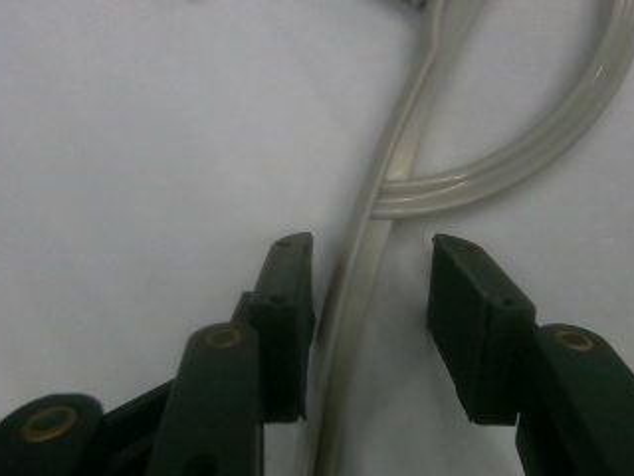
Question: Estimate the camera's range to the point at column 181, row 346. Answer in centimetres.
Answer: The range from the camera to the point at column 181, row 346 is 11.3 centimetres.

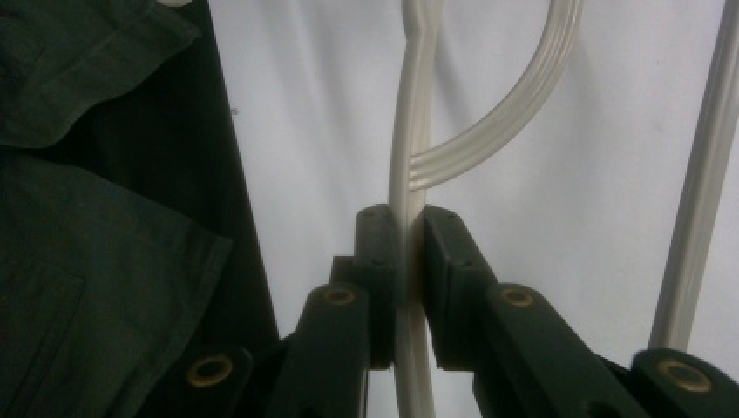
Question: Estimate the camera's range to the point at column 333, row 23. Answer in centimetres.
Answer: The range from the camera to the point at column 333, row 23 is 18.4 centimetres.

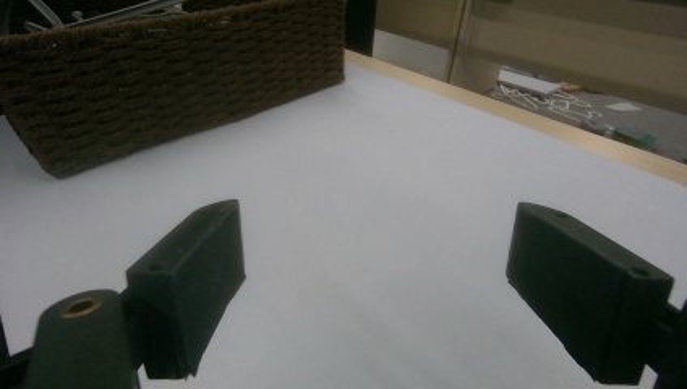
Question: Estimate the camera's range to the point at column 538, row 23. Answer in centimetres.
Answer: The range from the camera to the point at column 538, row 23 is 145.6 centimetres.

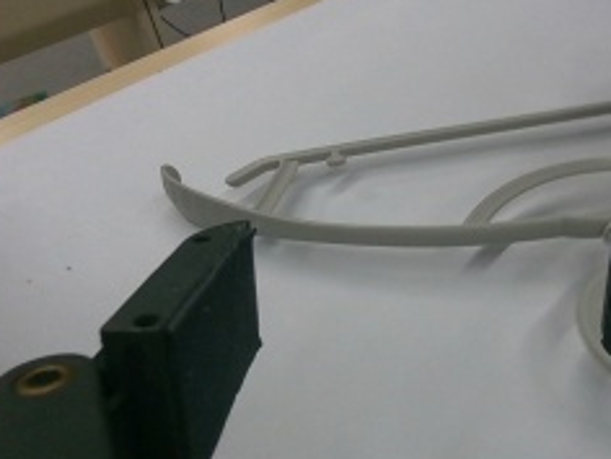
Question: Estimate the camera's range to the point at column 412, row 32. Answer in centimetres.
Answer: The range from the camera to the point at column 412, row 32 is 44.5 centimetres.

